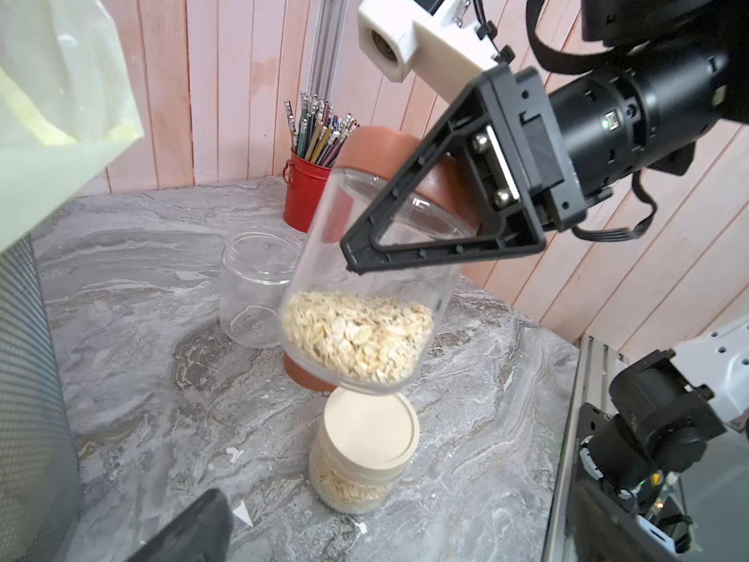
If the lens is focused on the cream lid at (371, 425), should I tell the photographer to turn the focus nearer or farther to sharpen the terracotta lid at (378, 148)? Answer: Nearer
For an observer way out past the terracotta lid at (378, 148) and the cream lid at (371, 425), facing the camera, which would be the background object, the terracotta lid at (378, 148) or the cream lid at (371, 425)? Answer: The terracotta lid
